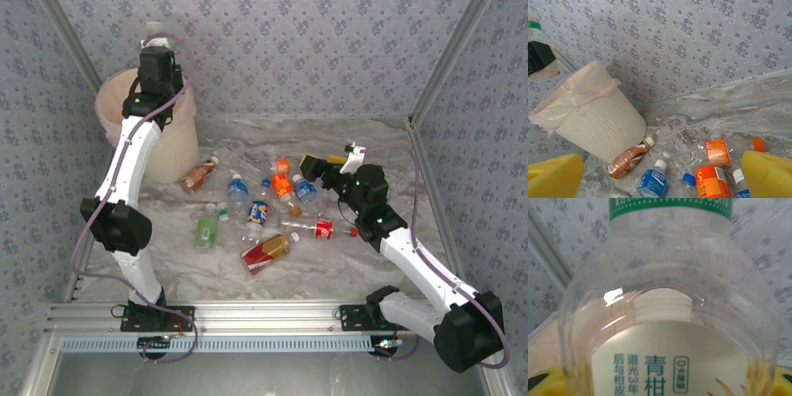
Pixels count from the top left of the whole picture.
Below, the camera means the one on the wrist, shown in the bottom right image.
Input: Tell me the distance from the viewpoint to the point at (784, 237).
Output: Roughly 23.9 cm
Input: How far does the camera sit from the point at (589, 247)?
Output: Roughly 34.4 cm
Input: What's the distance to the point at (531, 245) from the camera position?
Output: Roughly 32.9 cm
